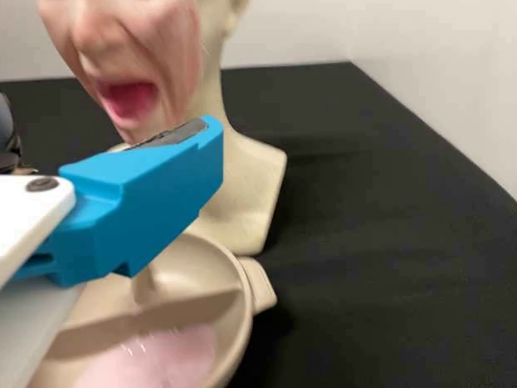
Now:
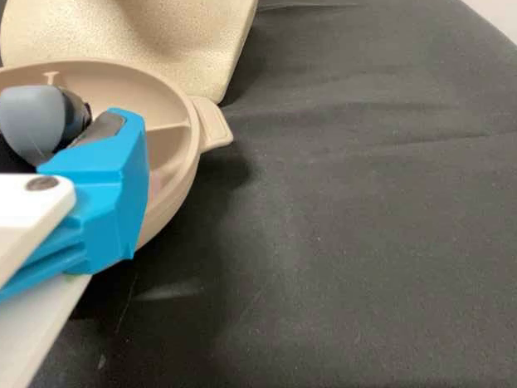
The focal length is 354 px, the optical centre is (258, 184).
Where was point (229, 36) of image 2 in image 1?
[267, 199]
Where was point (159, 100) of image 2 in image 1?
[214, 261]
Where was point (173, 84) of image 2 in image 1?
[227, 250]
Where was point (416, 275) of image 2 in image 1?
out of view
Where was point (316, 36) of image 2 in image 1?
[336, 182]
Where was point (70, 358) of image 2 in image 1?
out of view
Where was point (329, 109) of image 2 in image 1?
[355, 255]
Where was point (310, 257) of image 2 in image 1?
out of view
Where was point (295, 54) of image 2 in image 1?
[319, 201]
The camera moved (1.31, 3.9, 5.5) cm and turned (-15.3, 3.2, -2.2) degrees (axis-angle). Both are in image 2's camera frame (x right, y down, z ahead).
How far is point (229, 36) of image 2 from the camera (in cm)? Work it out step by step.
In image 1: (267, 199)
Lens distortion: small
Without the rotation = (267, 199) rotated by (15.3, -3.2, 2.2) degrees = (248, 103)
Disparity in y = 103 - 36 = 67 px
Pixels from centre = 103 - 184 = -81 px
Depth = (focal length · move down - pixels from centre · move ahead) / disparity = (354 · 3.9 - (-81) · 5.5) / 67 = (1380.6 - (-445.5)) / 67 = 1826.1 / 67 = 27.3 cm
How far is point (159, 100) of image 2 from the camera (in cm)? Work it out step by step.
In image 1: (214, 261)
Lens distortion: small
Without the rotation = (214, 261) rotated by (15.3, -3.2, 2.2) degrees = (194, 163)
Disparity in y = 163 - 100 = 63 px
Pixels from centre = 163 - 184 = -21 px
Depth = (focal length · move down - pixels from centre · move ahead) / disparity = (354 · 3.9 - (-21) · 5.5) / 63 = (1380.6 - (-115.5)) / 63 = 1496.1 / 63 = 23.7 cm
